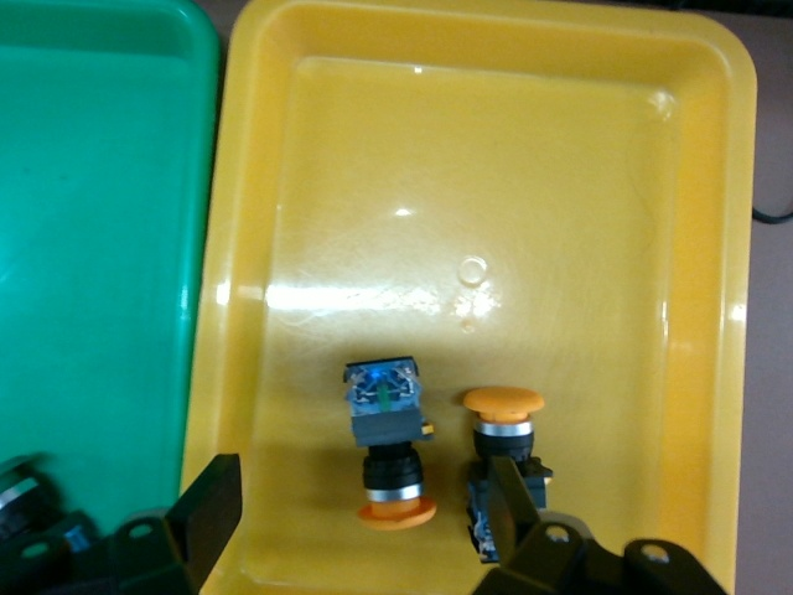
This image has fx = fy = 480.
**Should the jaws be shifted right to match up with the yellow tray at (497,191)?**
yes

**Gripper-to-green tray at (108,89) alignment offset, please. [cm] A rough figure will do.**
15 cm left and 16 cm up.

**The yellow tray at (497,191) — how far ahead of the fingertips along the approach axis in cm? A rough figure will do.**
Roughly 11 cm.

**What up/down adjustment of the end effector, in its own frame, centers it on the yellow tray at (497,191) in cm? A rough figure will do.**
Target offset 11 cm up.

**What advance is still needed to bring the fingertips level with the green tray at (108,89) in cm? A rough figure will do.**
That'd be 12 cm.

